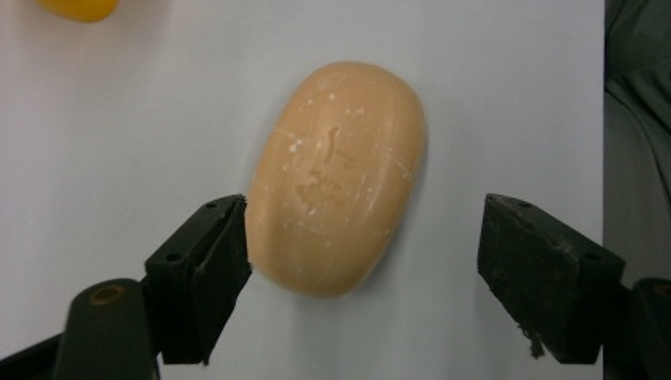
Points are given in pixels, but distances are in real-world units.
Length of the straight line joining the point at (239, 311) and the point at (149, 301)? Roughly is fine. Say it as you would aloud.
Eighty-three millimetres.
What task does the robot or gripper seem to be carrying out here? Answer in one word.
Grasping
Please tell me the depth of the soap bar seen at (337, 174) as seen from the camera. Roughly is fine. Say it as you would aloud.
One hundred nineteen millimetres.
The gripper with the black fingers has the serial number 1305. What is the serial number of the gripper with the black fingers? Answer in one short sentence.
The gripper's serial number is 1305.
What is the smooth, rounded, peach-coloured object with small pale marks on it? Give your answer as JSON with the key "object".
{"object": "soap bar"}
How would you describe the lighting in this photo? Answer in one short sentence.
The lighting is dim and soft, with faint shadows on the white surface.
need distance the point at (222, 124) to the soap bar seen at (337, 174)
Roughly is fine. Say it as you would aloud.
Sixty-six millimetres.
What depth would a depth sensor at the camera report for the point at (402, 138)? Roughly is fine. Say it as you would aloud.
One hundred twenty-two millimetres.
